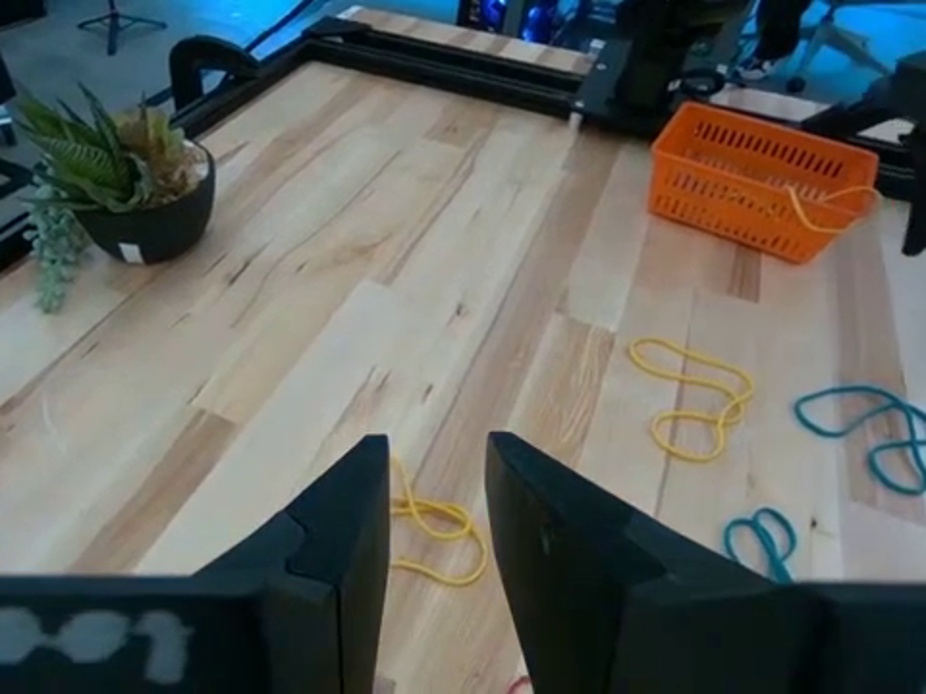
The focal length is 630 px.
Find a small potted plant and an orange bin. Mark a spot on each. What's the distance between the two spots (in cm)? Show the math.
Small potted plant: at (122, 172), depth ≈ 38.3 cm
Orange bin: at (732, 199), depth ≈ 47.2 cm
Gap across the image ≈ 42.5 cm
Depth gap = 47.2 - 38.3 = 8.9 cm
Distance = sqrt(gap across the image^2 + depth gap^2) = sqrt(42.5^2 + 8.9^2) = 43.4 cm
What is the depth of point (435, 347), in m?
0.40
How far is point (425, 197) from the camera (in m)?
0.52
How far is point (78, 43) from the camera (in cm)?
286.0
